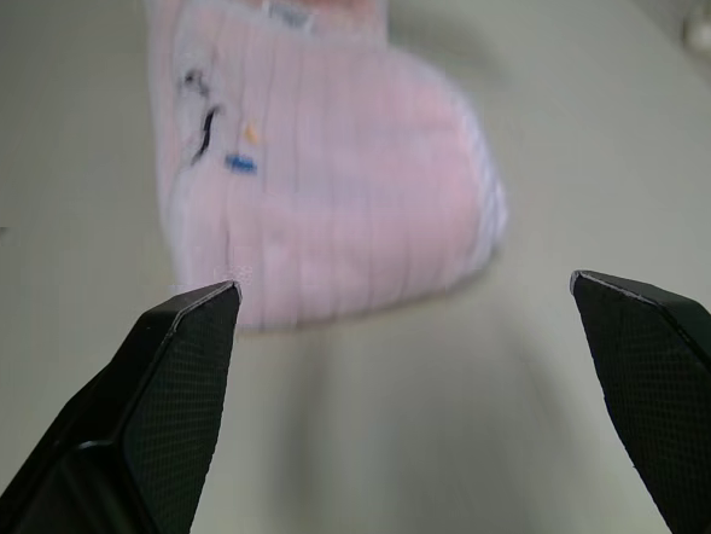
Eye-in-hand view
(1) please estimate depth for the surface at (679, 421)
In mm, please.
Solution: Roughly 67 millimetres.
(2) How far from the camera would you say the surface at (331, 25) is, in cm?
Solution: Roughly 24.3 centimetres.
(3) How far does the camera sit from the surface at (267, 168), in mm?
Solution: Roughly 175 millimetres.
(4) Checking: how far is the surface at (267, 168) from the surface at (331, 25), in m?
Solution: Roughly 0.113 metres.
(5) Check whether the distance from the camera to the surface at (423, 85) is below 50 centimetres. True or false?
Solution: True.
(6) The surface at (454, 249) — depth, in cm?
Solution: Roughly 19.1 centimetres.
